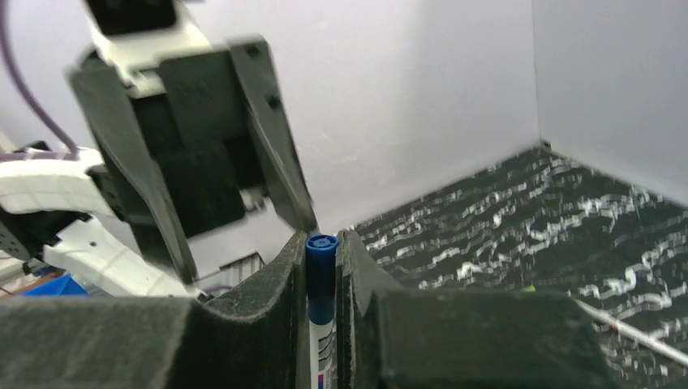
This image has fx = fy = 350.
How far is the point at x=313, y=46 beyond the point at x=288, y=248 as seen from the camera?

About 53.2 cm further away.

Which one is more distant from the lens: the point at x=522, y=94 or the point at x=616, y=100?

It's the point at x=522, y=94.

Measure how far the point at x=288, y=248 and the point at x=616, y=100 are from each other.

Roughly 74.0 cm.

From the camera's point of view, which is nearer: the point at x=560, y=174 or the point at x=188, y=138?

It looks like the point at x=188, y=138 is nearer.

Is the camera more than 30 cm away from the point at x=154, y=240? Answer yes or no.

no

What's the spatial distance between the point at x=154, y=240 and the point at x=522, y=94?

About 84.0 cm, straight-line.

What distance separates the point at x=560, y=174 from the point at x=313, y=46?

Estimated: 55.7 cm.

